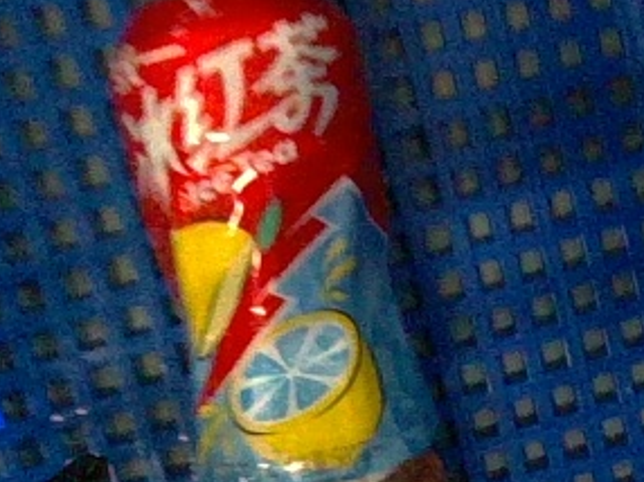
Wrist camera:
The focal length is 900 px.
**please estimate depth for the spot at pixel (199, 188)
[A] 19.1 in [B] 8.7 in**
B

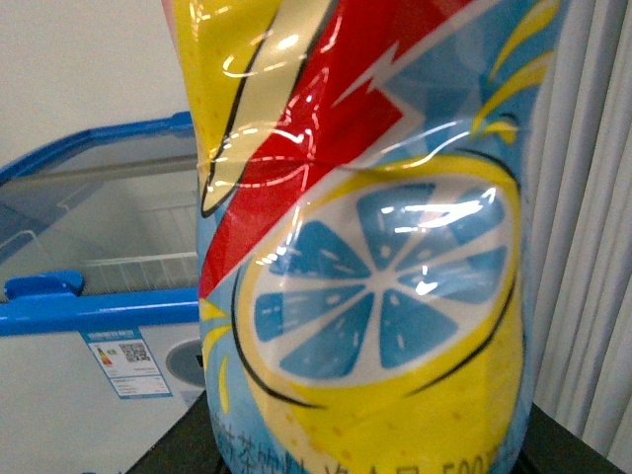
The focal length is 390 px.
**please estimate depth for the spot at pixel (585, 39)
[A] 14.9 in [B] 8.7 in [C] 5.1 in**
A

